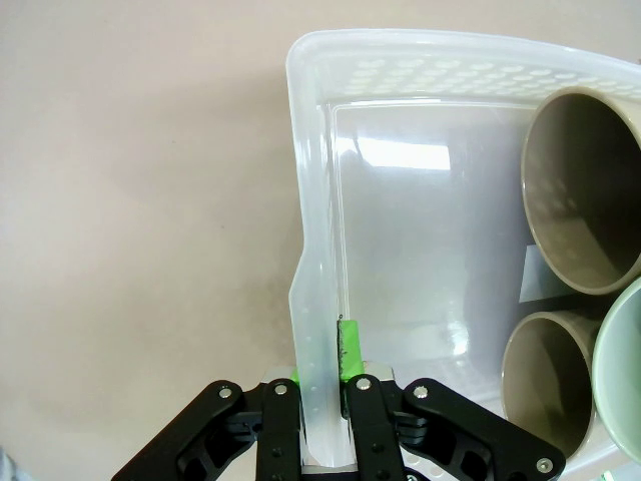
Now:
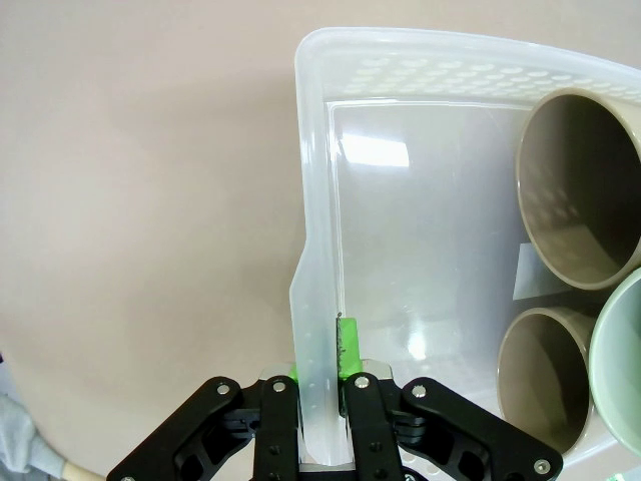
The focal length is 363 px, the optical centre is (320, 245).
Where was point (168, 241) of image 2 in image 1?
[80, 245]
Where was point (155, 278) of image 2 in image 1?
[73, 284]
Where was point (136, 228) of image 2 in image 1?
[51, 233]
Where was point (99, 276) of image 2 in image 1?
[25, 283]
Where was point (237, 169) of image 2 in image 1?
[139, 164]
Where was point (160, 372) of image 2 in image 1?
[91, 382]
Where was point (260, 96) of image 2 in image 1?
[160, 82]
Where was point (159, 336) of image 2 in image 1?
[84, 345]
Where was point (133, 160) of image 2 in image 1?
[44, 161]
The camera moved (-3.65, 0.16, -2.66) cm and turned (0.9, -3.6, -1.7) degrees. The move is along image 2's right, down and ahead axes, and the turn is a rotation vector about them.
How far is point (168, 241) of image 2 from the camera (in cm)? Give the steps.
Same point in image 1: (80, 245)
Lens distortion: too large to triangulate
Depth ≈ 23.2 cm
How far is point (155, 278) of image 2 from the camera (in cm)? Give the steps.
Same point in image 1: (73, 284)
Lens distortion: too large to triangulate
Depth ≈ 24.2 cm
